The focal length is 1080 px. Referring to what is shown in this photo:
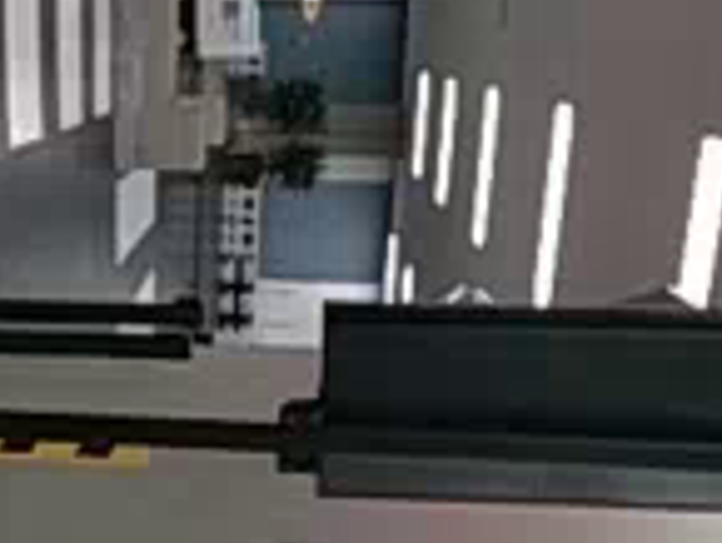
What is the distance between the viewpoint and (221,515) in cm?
254.0

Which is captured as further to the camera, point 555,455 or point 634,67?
point 634,67

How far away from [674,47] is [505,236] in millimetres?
2585

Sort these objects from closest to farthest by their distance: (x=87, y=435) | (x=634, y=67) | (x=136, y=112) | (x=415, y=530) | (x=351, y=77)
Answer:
(x=87, y=435)
(x=415, y=530)
(x=634, y=67)
(x=136, y=112)
(x=351, y=77)

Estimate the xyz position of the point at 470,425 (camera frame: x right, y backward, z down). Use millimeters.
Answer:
(166, -1769, 249)

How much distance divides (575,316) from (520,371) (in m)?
0.131

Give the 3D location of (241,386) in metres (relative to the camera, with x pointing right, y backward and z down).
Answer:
(-0.319, -2.850, 0.304)

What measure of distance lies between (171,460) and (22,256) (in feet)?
7.157

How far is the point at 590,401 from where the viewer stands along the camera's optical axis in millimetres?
1798

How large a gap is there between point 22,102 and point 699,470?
3.335m

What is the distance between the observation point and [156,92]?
7.420 m

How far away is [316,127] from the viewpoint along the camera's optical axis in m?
11.286

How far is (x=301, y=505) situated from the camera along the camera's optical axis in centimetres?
254.7

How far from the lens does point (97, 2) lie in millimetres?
5964

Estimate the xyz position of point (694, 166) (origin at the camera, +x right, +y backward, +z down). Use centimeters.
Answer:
(127.4, -469.2, -39.3)

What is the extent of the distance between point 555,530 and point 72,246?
3.498 m

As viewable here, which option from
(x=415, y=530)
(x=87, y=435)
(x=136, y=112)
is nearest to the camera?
(x=87, y=435)

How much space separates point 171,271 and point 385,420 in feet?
26.263

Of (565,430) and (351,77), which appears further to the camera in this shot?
(351,77)

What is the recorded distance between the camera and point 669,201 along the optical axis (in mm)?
4938

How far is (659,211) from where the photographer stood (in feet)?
16.588

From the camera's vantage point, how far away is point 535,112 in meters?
7.197

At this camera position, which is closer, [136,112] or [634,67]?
[634,67]
